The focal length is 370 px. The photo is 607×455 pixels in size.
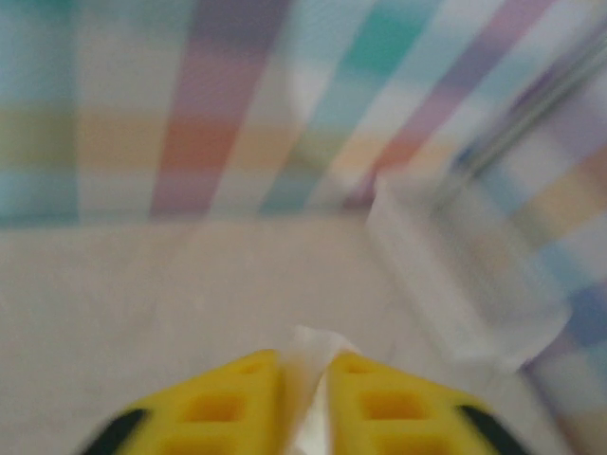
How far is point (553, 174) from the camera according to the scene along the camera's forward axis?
0.645 meters

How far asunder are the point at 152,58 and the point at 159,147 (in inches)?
4.45

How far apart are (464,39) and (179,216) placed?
45.0 cm

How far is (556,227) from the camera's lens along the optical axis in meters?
0.646

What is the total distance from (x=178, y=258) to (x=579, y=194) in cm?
64.6

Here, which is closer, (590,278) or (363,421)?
(363,421)

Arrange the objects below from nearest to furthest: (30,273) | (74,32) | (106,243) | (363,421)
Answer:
(363,421) → (74,32) → (30,273) → (106,243)

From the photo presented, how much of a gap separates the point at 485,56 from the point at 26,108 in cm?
54.8

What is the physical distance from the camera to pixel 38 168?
1.285ft

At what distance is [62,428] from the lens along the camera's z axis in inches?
13.49

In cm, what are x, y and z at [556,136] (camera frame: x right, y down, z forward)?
(44.6, -16.0, 63.6)

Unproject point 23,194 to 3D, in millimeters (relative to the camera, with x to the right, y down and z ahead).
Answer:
(-308, -38, 412)

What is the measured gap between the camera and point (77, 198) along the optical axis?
447 millimetres

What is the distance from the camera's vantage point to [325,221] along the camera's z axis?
655mm

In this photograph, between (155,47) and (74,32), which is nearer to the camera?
(74,32)

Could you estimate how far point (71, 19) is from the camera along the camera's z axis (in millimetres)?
289

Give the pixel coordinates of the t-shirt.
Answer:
[313, 355]

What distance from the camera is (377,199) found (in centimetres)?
61.9
